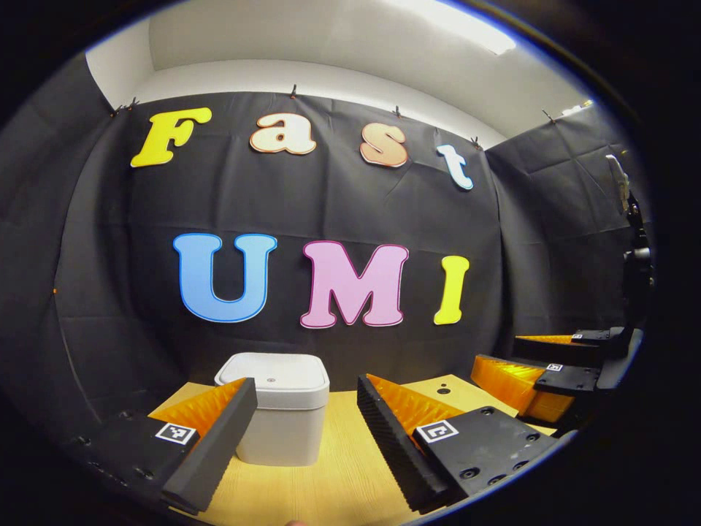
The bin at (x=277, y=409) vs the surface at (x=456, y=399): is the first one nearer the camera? Yes
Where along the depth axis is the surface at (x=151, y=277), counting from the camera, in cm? About 54.8 cm
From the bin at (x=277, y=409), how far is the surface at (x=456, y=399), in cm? About 73.5 cm
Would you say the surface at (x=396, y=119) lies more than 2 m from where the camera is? No
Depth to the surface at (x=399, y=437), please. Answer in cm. About 6.7 cm
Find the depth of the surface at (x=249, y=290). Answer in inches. About 25.7 in
